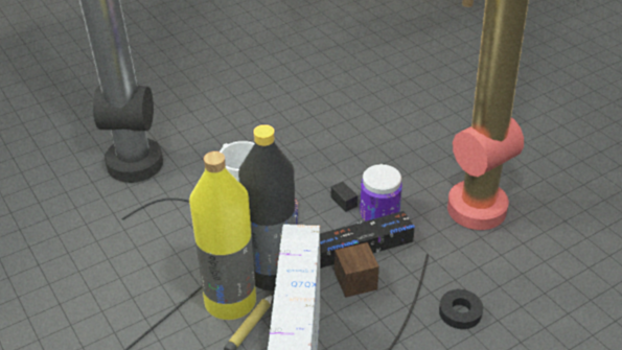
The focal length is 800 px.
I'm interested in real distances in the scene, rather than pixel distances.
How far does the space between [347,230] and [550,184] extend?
1.461 feet

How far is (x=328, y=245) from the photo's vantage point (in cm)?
139.9

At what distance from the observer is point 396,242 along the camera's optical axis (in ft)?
4.733

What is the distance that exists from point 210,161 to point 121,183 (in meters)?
0.500

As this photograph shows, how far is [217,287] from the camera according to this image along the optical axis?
4.184 feet

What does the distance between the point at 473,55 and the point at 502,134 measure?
622mm

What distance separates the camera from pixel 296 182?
159.1cm

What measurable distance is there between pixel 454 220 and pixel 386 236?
0.160 meters

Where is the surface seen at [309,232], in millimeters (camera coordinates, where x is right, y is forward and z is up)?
(-2, 1199, -87)

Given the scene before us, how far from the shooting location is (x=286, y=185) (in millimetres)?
1237

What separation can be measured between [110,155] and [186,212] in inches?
8.43

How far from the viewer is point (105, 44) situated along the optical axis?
1.401 metres

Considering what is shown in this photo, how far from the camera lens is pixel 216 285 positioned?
1.273 m

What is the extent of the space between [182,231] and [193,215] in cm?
29.9

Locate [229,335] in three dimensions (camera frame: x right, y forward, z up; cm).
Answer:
(-13.3, 130.0, -26.3)

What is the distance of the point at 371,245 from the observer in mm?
1421

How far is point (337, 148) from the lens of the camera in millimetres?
1672

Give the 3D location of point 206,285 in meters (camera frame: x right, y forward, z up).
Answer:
(-0.169, 1.289, -0.179)
